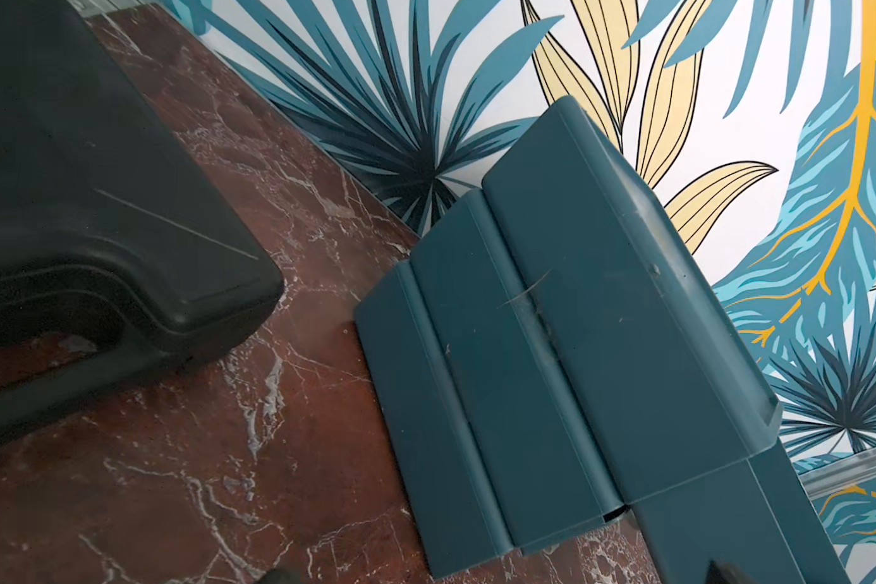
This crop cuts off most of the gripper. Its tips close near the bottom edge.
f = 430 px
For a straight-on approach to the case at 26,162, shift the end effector 19 centimeters left and 7 centimeters up.
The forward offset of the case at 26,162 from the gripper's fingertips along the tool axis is 12 centimeters.
